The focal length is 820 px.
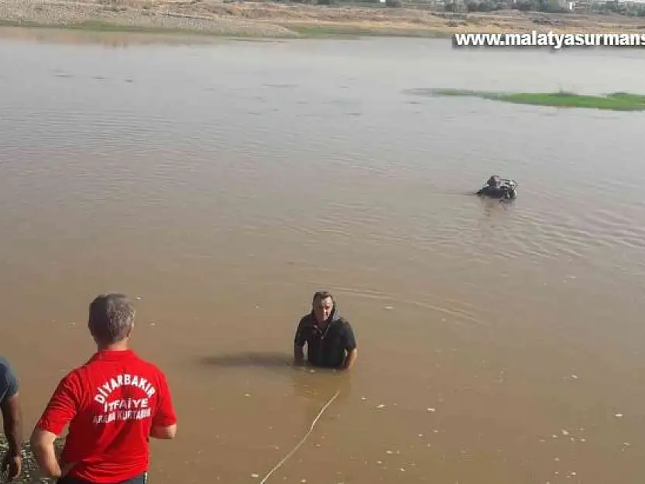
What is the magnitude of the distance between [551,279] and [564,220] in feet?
11.3

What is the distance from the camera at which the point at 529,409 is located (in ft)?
24.7

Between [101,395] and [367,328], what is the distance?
5811mm

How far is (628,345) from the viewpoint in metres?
9.22

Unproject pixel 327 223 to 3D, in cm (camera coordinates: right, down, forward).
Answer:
(8, -29, 1300)

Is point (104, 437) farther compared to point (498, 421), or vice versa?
point (498, 421)

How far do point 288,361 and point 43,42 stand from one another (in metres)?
39.5

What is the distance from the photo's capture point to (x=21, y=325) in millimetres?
8215

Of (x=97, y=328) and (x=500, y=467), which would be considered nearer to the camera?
(x=97, y=328)

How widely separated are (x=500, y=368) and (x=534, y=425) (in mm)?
1164

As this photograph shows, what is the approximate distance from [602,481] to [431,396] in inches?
66.1

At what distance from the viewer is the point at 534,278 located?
1126 cm

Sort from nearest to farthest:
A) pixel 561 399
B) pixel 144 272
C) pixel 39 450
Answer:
pixel 39 450 → pixel 561 399 → pixel 144 272

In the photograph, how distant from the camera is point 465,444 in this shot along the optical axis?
6834 mm

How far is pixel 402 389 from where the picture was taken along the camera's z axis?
25.3 feet

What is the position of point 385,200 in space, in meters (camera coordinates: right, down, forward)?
(1.12, -0.75, 14.83)

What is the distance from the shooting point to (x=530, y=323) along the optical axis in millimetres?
9626

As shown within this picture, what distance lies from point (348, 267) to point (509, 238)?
3354 millimetres

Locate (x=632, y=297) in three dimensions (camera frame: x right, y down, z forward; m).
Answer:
(3.99, 0.72, 10.79)

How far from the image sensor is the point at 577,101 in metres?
32.7

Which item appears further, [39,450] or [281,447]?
[281,447]

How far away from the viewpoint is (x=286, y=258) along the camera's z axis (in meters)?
11.2

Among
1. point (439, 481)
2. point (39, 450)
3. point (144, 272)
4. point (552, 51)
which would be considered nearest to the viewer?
point (39, 450)
